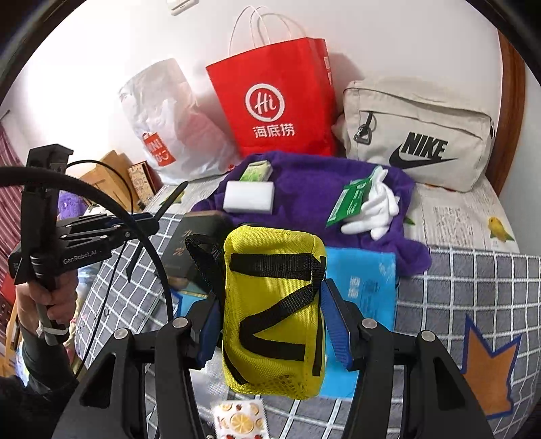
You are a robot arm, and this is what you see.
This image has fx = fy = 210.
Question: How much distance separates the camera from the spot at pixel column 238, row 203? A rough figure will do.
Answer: around 34 cm

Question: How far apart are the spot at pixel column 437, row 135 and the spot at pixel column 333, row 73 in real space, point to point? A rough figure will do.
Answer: around 27 cm

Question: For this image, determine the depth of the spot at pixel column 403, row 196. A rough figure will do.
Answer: around 28 cm

